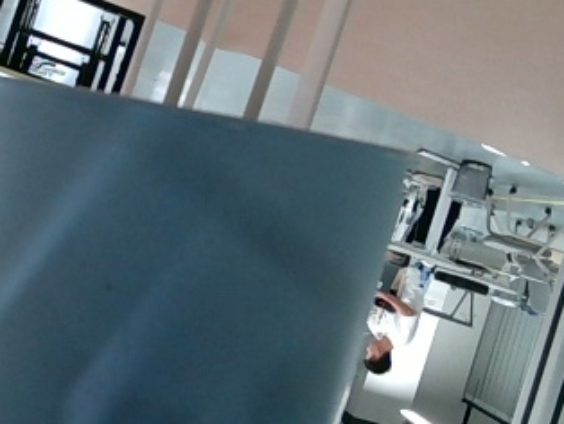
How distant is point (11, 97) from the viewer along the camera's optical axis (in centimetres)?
9.5

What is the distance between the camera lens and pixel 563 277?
2.752ft

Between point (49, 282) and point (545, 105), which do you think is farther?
point (545, 105)

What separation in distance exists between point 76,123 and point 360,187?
0.04 m

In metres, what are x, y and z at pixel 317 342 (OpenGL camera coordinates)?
(0.005, -0.020, -0.111)

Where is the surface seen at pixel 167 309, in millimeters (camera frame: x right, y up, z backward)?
(-16, -14, -99)

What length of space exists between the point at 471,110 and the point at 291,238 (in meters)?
0.57

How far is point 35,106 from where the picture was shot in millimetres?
93

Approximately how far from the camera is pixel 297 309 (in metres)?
0.11

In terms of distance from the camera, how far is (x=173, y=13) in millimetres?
590

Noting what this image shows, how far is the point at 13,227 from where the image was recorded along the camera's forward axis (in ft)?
0.32

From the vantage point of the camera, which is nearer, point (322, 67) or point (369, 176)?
point (369, 176)

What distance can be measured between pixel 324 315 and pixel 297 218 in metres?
0.02

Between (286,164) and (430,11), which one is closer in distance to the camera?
(286,164)

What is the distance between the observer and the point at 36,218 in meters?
0.10

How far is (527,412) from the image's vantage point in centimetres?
83.4

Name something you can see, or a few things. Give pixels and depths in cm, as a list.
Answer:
- cup [164,347]: 10.0 cm

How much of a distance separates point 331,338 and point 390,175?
2.7cm
